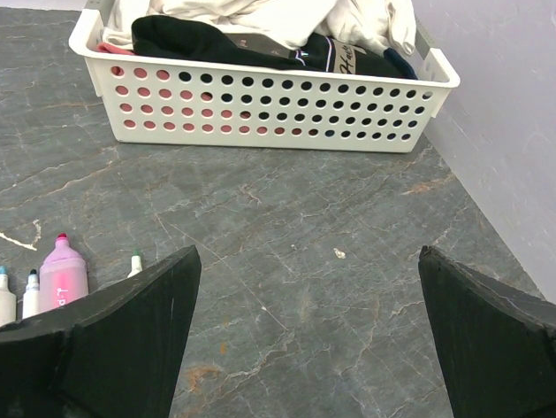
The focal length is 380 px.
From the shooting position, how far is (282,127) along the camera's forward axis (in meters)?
0.330

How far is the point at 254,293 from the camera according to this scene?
252 millimetres

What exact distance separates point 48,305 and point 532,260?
37.5cm

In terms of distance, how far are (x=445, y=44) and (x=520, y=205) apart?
0.190 metres

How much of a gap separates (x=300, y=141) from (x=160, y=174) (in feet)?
0.394

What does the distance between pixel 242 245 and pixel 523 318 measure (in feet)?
0.702

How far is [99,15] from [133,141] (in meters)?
0.094

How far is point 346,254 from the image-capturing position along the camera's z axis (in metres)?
0.280

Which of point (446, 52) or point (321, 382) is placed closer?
point (321, 382)

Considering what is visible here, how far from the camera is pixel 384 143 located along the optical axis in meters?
0.350

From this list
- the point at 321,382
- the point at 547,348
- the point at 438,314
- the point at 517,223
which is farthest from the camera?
the point at 517,223

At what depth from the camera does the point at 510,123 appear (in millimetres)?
333

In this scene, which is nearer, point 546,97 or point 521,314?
point 521,314

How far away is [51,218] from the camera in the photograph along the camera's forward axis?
0.894ft

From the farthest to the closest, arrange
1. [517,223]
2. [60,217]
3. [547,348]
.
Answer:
[517,223], [60,217], [547,348]

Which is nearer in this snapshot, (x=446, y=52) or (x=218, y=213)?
(x=218, y=213)

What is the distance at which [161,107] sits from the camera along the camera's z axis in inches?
11.77

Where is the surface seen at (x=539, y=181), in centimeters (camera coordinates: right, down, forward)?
(22.9, -2.4, 31.2)

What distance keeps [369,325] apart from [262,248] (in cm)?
9.0

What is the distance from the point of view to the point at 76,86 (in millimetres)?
370

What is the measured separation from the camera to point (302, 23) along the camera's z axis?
0.309 metres

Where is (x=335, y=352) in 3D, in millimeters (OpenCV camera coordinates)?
(36, 88, 231)

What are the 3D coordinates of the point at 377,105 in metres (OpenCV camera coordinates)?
(0.084, -0.086, 0.313)
